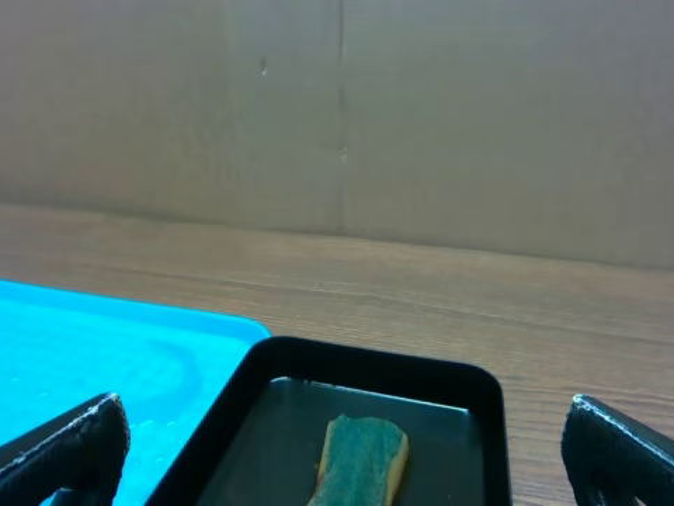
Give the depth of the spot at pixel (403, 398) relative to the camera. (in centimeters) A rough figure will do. Around 35 cm.
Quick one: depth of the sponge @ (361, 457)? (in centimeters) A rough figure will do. It's roughly 27 cm from the lens.
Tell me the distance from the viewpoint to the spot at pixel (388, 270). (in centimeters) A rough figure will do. Depth: 56 cm.
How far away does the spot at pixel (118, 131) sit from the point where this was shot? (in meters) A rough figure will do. The camera is 0.67 m from the spot at pixel (118, 131).
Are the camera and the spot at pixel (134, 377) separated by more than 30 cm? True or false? true
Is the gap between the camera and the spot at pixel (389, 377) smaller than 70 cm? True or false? true
